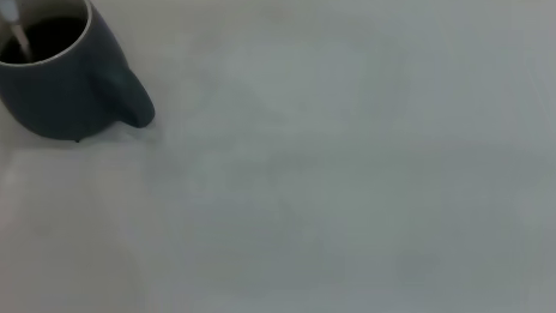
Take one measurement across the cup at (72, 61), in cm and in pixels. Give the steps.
Real span: about 9.2 cm
Endpoints: (3, 102), (114, 38)
Span in pixels = sqrt((114 - 3)^2 + (102 - 38)^2) = 128 px
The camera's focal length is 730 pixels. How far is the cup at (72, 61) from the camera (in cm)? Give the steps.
Distance = focal length * real span / span in pixels = 730 * 9.2 / 128 = 52.5 cm
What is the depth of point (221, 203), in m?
0.54
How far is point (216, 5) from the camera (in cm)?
63.6
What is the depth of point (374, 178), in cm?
55.2
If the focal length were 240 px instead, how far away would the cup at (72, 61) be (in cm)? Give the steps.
Distance = focal length * real span / span in pixels = 240 * 9.2 / 128 = 17.2 cm
